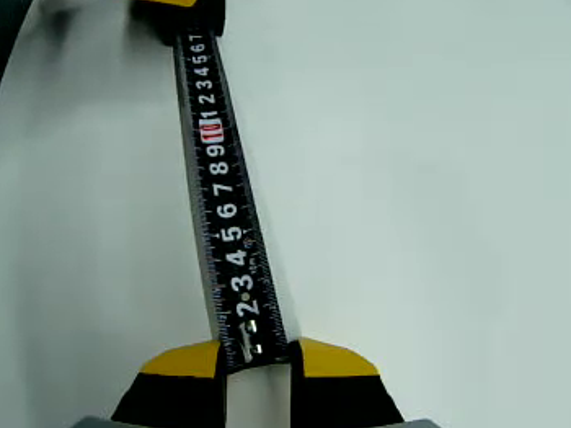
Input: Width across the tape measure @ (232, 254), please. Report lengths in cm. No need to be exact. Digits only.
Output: 2
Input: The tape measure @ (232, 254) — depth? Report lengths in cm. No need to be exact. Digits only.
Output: 12
